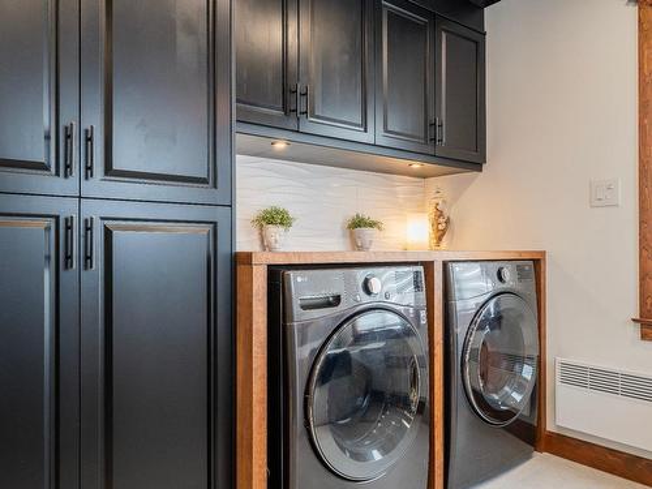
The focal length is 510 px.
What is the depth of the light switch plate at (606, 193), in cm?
241.0
